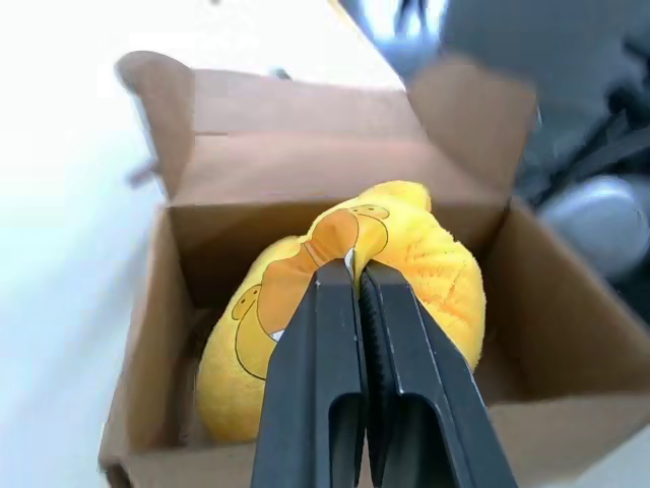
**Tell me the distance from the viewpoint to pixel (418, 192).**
14.7 centimeters.

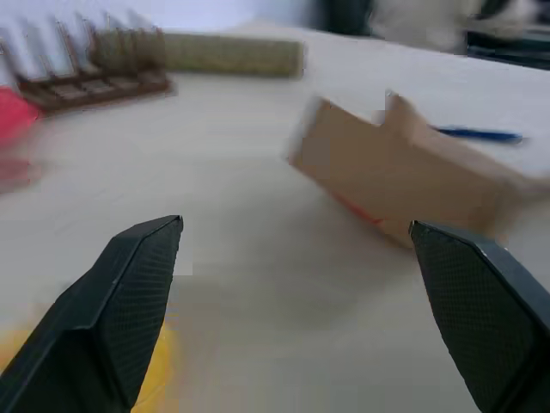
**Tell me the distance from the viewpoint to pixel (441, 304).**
8.5 centimeters.

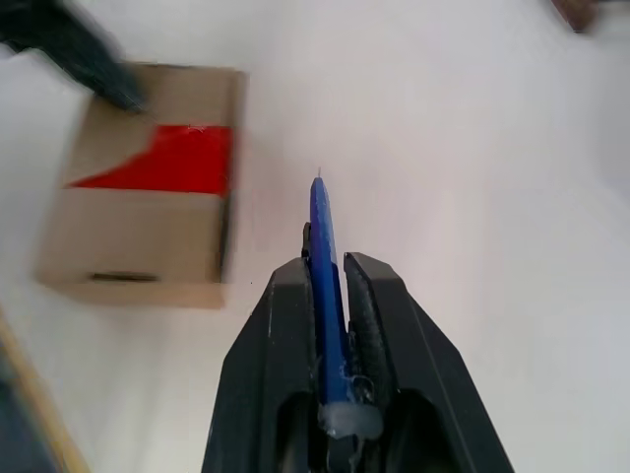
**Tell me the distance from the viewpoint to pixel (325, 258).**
9.1 centimeters.

